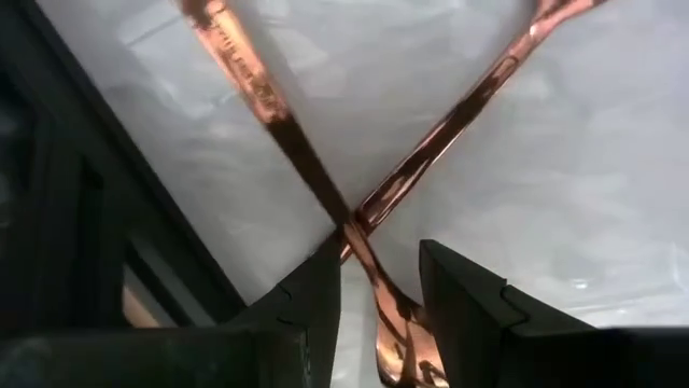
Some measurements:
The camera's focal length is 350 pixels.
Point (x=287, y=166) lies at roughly 11.2cm from the camera.
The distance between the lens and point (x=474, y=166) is 10.7cm.
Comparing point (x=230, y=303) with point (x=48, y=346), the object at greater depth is point (x=230, y=303).
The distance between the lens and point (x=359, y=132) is 10.5cm.
